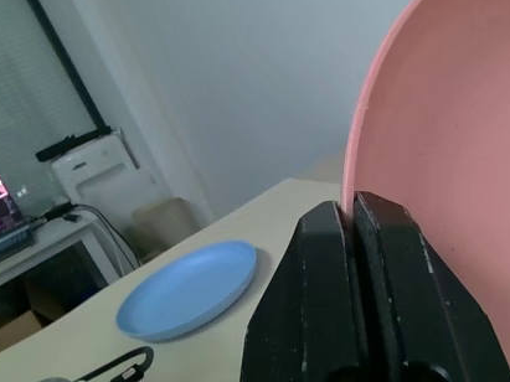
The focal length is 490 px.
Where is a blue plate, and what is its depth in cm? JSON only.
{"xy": [219, 270], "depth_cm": 69.1}
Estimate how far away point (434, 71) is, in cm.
12.4
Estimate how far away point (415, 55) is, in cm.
11.9
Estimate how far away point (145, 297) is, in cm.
67.8
